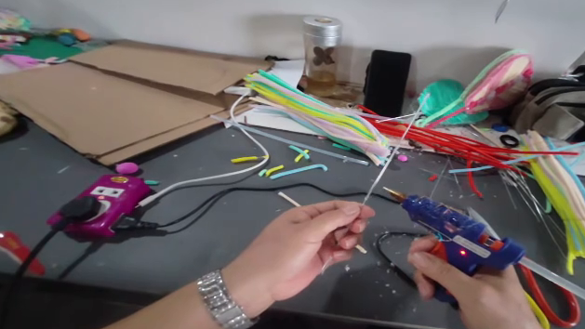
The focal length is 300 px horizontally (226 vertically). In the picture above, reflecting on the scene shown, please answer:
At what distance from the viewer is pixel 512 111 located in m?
0.558

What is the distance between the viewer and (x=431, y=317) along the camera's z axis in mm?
312

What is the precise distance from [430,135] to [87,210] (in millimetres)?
511

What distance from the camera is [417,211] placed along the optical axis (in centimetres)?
23.1

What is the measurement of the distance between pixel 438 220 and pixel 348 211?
82 mm

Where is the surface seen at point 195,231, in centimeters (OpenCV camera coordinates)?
(-11.7, 11.3, 42.7)

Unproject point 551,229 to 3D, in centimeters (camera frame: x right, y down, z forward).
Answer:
(38.7, 13.0, 37.9)

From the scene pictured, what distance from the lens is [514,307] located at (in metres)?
0.190

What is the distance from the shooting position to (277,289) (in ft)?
0.792

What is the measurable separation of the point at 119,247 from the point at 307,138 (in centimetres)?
32.8

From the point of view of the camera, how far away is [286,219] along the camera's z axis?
0.276 metres

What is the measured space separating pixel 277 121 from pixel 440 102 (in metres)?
0.329

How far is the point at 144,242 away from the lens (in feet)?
1.392

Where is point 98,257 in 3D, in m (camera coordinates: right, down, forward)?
(-0.216, 0.144, 0.416)

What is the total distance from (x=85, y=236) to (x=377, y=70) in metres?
0.546

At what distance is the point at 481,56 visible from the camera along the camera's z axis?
554mm

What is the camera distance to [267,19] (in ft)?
2.190

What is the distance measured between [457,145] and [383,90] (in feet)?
0.662
